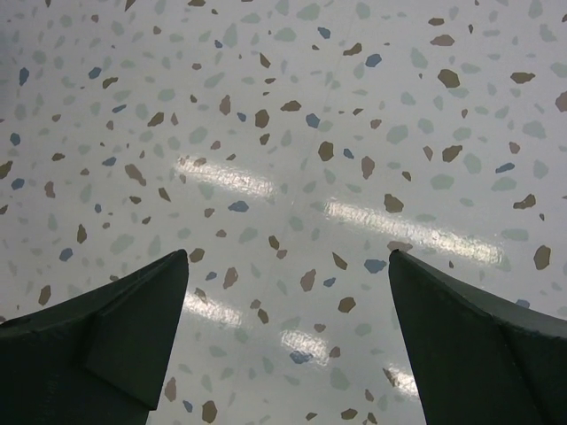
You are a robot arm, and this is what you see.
Between point (460, 312) and point (517, 360), the lens is nearest to point (517, 360).
The distance separating point (119, 327) and point (37, 84) is roughly 16 inches.
Checking point (119, 327) against point (228, 26), the one with less depth is point (119, 327).
Going straight from point (503, 175) to point (460, 312) covers 10 inches.
When point (361, 218) and point (37, 84) are compared by distance to the camera, the closer is point (361, 218).
The camera is separated from point (503, 175) by 12 inches.
Straight-line distance, point (228, 26) to point (361, 218): 9 inches.
